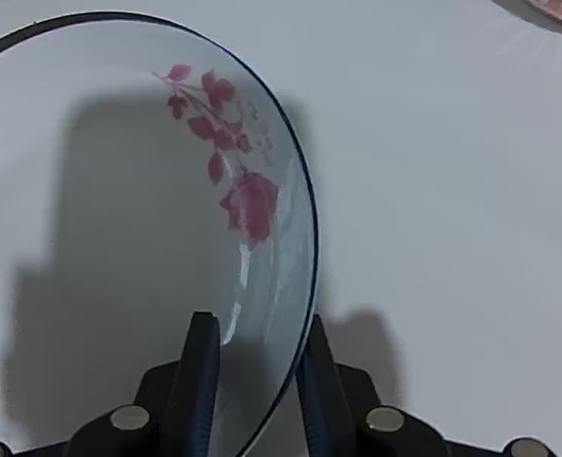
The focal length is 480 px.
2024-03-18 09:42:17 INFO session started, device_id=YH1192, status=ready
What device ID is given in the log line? YH1192
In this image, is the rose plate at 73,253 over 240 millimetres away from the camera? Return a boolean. false
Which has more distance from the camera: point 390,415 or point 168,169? point 168,169
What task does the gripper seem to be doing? It seems to be gripping a plate by its edge to pick it up or put it down.
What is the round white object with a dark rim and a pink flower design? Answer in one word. Plate
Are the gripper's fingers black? Yes, they are black.
